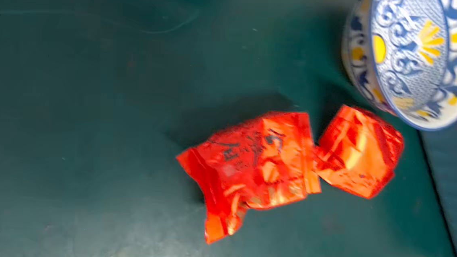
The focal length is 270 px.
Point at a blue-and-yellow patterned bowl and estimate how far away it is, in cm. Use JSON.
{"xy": [412, 43], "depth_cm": 22.6}
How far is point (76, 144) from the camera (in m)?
0.150
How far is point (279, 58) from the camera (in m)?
0.198
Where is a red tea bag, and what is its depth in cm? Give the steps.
Pixel: (251, 165)
Endpoints: (237, 125), (268, 208)
Apparent size = sqrt((268 - 237)^2 + (208 - 125)^2) = 89 px
Physical size ≈ 5.1 cm
Distance = focal length * physical size / apparent size = 270 * 5.1 / 89 = 15.5 cm
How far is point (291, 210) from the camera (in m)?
0.205
